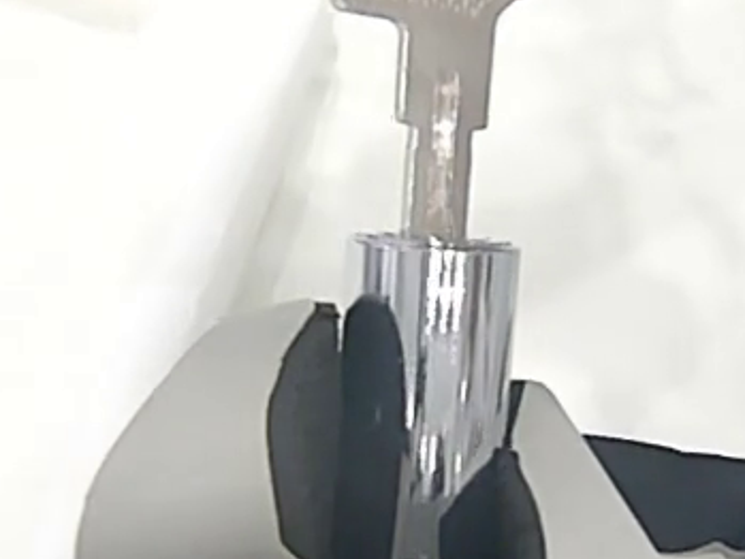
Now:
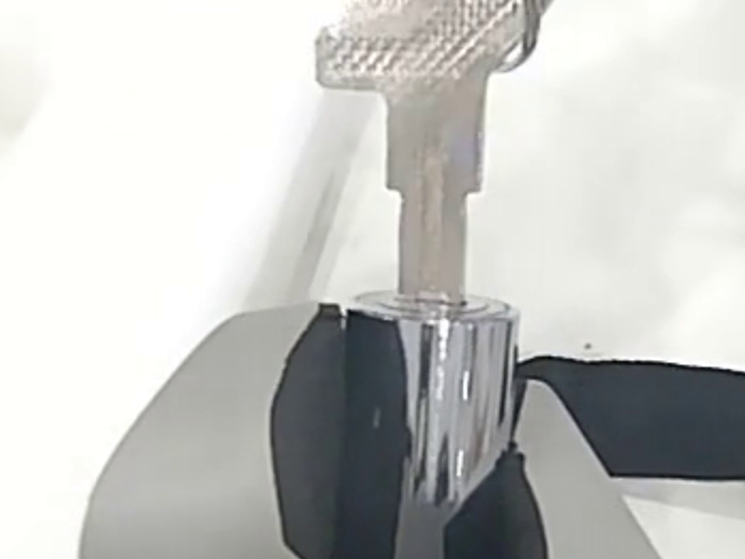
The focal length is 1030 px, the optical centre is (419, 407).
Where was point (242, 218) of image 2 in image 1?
[175, 269]
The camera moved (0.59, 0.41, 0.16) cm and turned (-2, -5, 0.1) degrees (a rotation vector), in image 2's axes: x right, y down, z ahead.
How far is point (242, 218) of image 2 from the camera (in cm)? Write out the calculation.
Match in image 1: (175, 269)
Lens distortion: small
With the camera's turn undone = (175, 269) rotated by (2, 5, -0.1) degrees = (267, 235)
Parallax in x = 267 - 242 = 25 px
Pixels from centre = 267 - 419 = -152 px
Depth = (focal length * move right - pixels from centre * move ahead) / parallax = (1030 * 0.59 - (-152) * 0.16) / 25 = (607.7 - (-24.32)) / 25 = 632.02 / 25 = 25.3 cm
